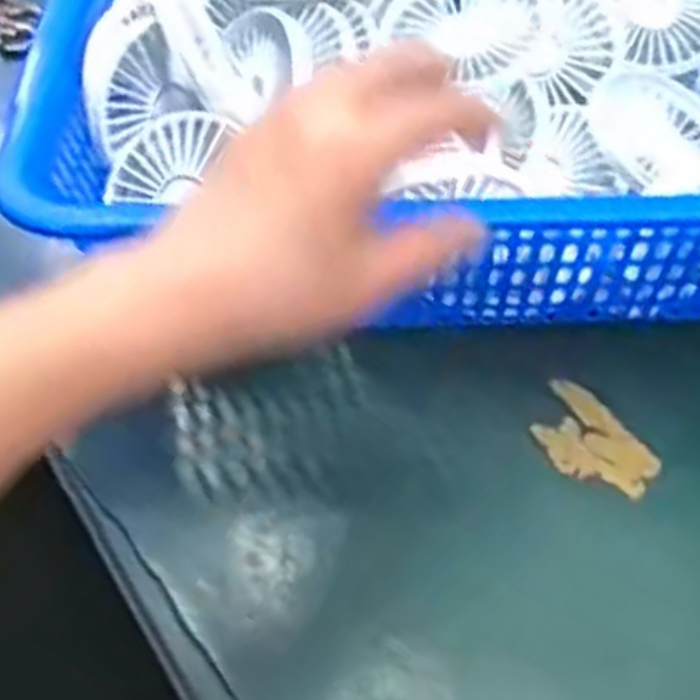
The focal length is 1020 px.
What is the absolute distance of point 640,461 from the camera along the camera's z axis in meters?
0.46

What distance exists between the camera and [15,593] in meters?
1.22

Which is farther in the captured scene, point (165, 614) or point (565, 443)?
point (565, 443)

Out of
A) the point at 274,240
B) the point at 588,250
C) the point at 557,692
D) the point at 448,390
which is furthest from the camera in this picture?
the point at 448,390

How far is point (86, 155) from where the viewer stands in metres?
0.50

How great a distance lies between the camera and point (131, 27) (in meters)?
0.50

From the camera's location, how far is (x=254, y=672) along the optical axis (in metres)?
0.41

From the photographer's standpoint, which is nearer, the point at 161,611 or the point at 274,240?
the point at 274,240

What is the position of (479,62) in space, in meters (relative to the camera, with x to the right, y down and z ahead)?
(0.067, -0.148, 0.518)

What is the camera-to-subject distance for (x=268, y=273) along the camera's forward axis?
1.043 feet

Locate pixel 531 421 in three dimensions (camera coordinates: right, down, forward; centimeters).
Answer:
(8.6, 3.4, 48.3)

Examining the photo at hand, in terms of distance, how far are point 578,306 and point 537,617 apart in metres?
0.16

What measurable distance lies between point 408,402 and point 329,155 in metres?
0.20

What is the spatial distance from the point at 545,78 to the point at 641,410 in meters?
0.18

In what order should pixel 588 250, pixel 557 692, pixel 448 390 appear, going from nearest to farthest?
pixel 557 692 < pixel 588 250 < pixel 448 390

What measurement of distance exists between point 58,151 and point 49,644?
86.2 centimetres

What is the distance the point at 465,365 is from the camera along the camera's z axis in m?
0.51

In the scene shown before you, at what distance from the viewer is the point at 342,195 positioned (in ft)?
1.06

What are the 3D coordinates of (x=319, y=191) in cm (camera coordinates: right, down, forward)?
(-1.0, -5.0, 32.0)

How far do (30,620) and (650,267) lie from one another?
3.166ft

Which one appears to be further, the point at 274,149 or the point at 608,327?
the point at 608,327

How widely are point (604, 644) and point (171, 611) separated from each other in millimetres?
176

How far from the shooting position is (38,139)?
47.4 cm
